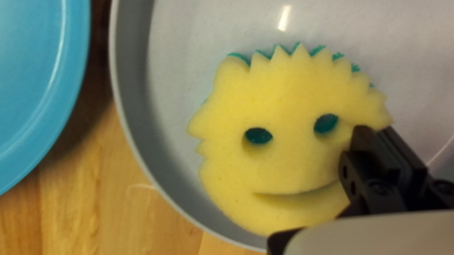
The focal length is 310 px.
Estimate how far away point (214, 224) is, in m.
0.20
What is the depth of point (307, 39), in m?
0.18
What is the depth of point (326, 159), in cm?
15.7
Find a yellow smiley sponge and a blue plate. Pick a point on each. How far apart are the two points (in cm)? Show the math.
Yellow smiley sponge: at (290, 100), depth ≈ 14.4 cm
Blue plate: at (26, 31), depth ≈ 15.0 cm
Difference in the image plane ≈ 13.0 cm
Depth difference = 15.0 - 14.4 = 0.6 cm
Distance = sqrt(difference in the image plane^2 + depth difference^2) = sqrt(13.0^2 + 0.6^2) = 13.0 cm
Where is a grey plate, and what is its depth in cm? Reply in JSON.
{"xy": [439, 48], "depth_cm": 19.5}
